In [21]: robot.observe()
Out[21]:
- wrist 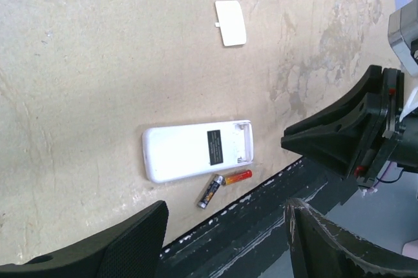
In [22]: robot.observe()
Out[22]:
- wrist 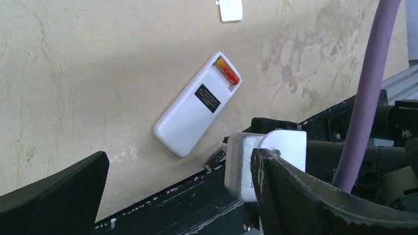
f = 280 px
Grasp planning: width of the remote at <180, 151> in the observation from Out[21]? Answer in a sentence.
The remote at <180, 151> in the observation from Out[21] is approximately 5.2 cm in width.
